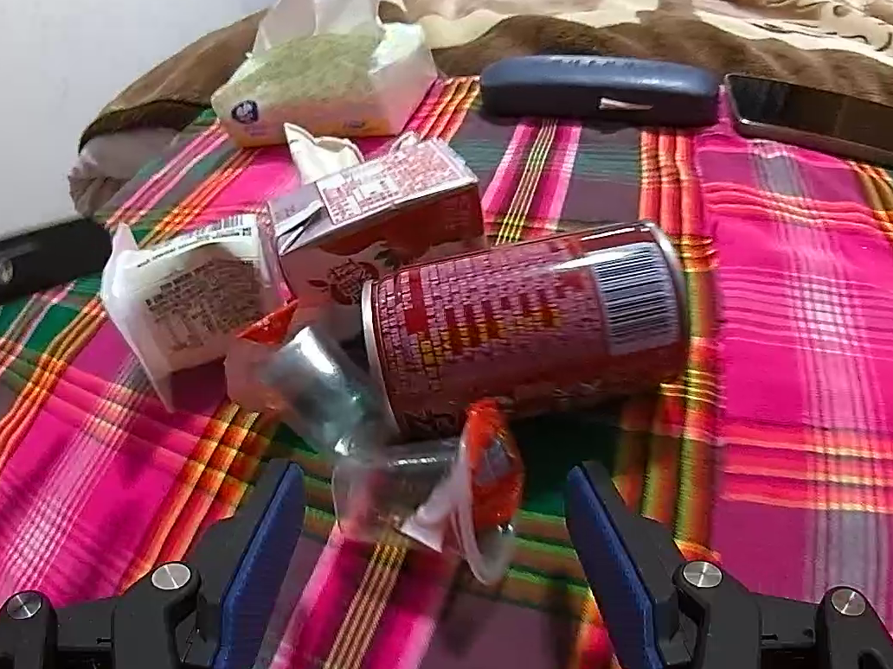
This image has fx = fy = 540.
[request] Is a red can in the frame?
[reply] yes
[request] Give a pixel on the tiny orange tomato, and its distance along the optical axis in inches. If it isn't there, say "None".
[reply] None
